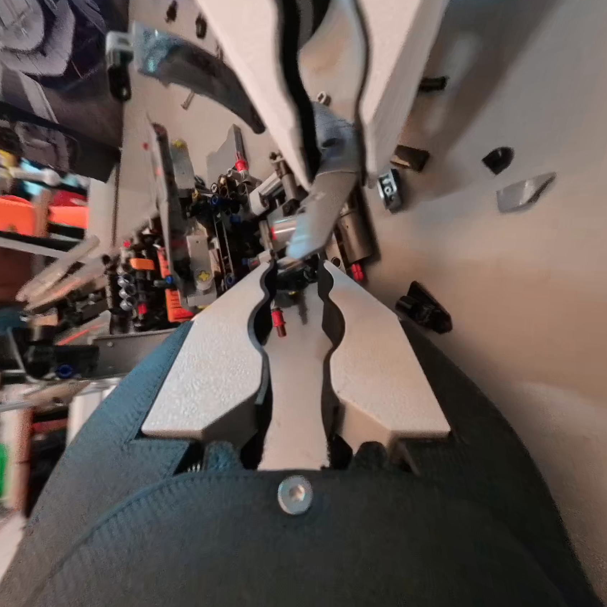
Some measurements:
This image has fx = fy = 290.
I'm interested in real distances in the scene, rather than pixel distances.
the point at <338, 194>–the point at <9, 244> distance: 319 millimetres
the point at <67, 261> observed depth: 220 millimetres
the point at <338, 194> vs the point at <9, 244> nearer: The point at <338, 194>
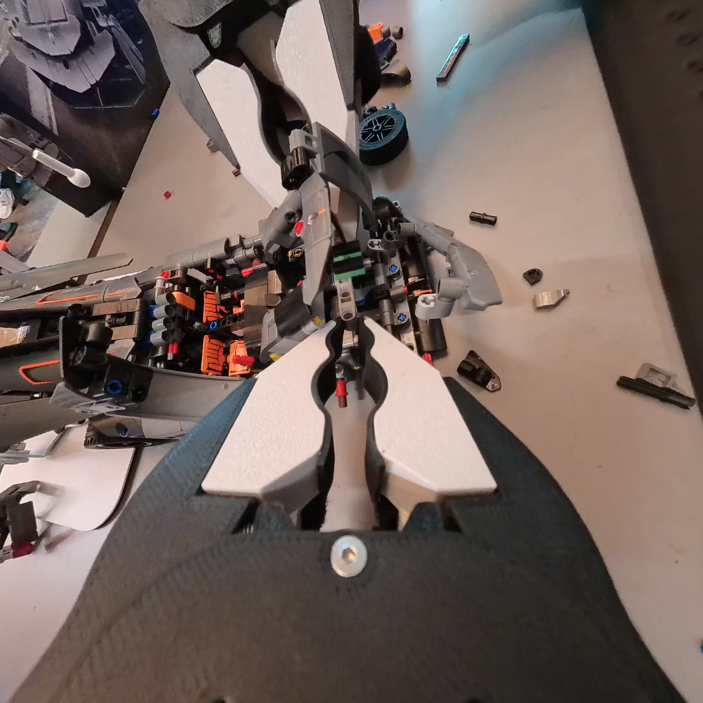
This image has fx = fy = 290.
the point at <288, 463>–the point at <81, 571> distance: 257 millimetres
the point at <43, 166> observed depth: 339 millimetres
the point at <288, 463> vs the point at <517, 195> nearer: The point at <288, 463>
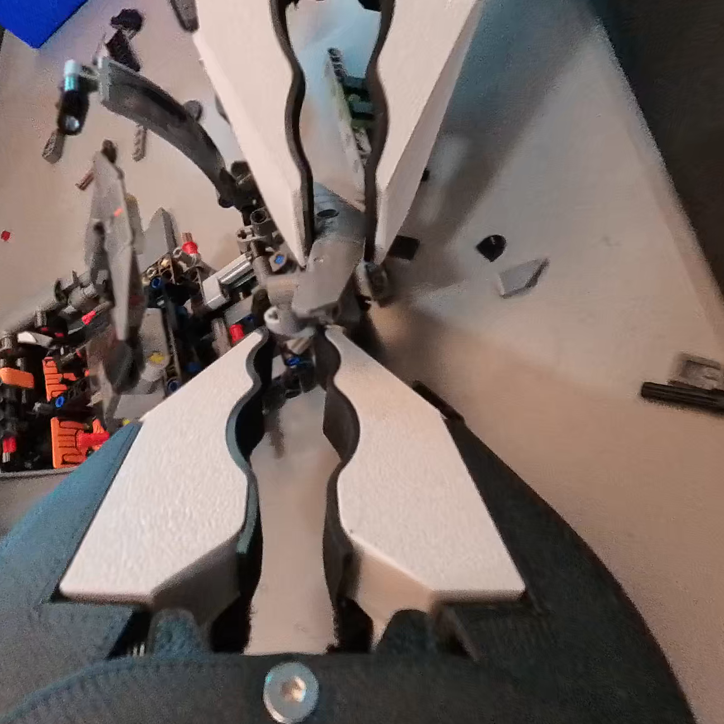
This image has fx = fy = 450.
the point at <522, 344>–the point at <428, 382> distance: 32 millimetres
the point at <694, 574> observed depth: 122 millimetres
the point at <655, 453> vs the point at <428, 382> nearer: The point at <655, 453>
